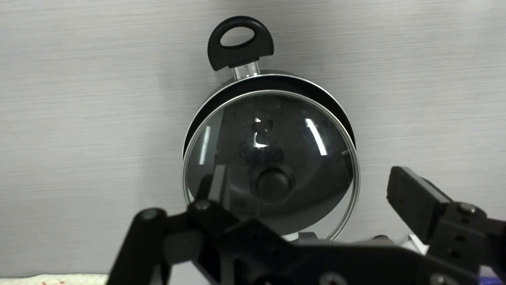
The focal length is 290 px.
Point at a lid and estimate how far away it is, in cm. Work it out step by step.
Position in the image: (271, 135)
Endpoints: (194, 133), (358, 187)
Span in the image = √((358 - 194)² + (187 - 133)²) = 173 px
Real span ≈ 24.3 cm
Distance = focal length × real span / span in the image = 290 × 24.3 / 173 = 40.7 cm
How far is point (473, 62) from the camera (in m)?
0.473
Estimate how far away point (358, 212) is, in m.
0.562
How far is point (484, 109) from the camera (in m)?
0.499
